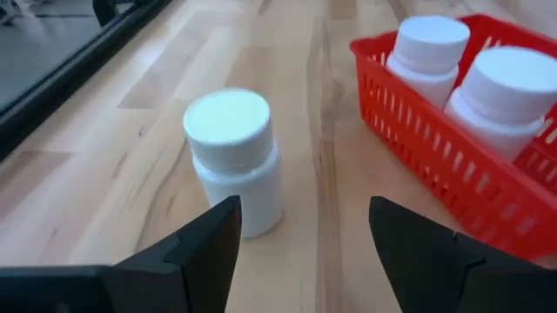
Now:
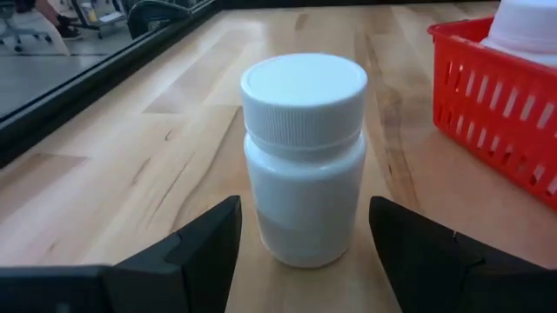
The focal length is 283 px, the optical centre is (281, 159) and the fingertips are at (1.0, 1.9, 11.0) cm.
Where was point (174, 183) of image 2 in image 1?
[149, 175]
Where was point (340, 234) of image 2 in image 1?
[270, 214]
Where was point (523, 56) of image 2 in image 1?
[416, 76]
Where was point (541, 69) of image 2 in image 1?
[422, 97]
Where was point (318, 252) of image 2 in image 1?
[256, 227]
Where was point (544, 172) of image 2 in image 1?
[429, 171]
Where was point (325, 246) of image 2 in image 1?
[260, 222]
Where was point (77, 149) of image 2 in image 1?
[62, 146]
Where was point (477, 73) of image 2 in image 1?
[382, 87]
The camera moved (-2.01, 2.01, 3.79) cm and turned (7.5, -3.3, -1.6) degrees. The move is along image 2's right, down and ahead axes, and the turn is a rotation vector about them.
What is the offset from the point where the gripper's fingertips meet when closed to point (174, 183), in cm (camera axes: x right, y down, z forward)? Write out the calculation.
Same point in image 1: (149, 175)
Lens distortion: small
With the camera's turn undone = (149, 175) rotated by (-7.5, 3.3, 1.6) degrees = (166, 208)
Disparity in y = 208 - 183 = 25 px
Pixels from centre = 208 - 159 = 49 px
Depth = (focal length * move down - pixels from centre * move ahead) / disparity = (283 * 2.01 - 49 * 3.79) / 25 = (568.83 - 185.71) / 25 = 383.12 / 25 = 15.3 cm
Right of the camera = (x - centre x) * depth / focal length = (174 - 281) * 15.3 / 283 = -5.8 cm
Down from the camera = (y - centre y) * depth / focal length = (183 - 159) * 15.3 / 283 = 1.3 cm
From the fingertips = (right, down, depth) - fingertips = (-5.8, 1.3, 15.3) - (1.0, 1.9, 11.0) = (-6.8, -0.6, 4.3) cm
Would closing now pinch that exact spot? no
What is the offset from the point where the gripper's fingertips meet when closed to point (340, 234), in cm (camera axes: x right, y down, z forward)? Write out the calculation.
Same point in image 1: (270, 214)
Lens distortion: small
With the camera's turn undone = (270, 214) rotated by (-7.5, 3.3, 1.6) degrees = (284, 254)
Disparity in x = 284 - 340 = -56 px
Pixels from centre = 284 - 281 = 3 px
Depth = (focal length * move right - pixels from centre * move ahead) / disparity = (283 * (-2.01) - 3 * 3.79) / (-56) = (-568.83 - 11.37) / (-56) = -580.2 / (-56) = 10.4 cm
Right of the camera = (x - centre x) * depth / focal length = (340 - 281) * 10.4 / 283 = 2.2 cm
Down from the camera = (y - centre y) * depth / focal length = (234 - 159) * 10.4 / 283 = 2.8 cm
From the fingertips = (right, down, depth) - fingertips = (2.2, 2.8, 10.4) - (1.0, 1.9, 11.0) = (1.2, 0.9, -0.6) cm
Would closing now pinch that exact spot? yes
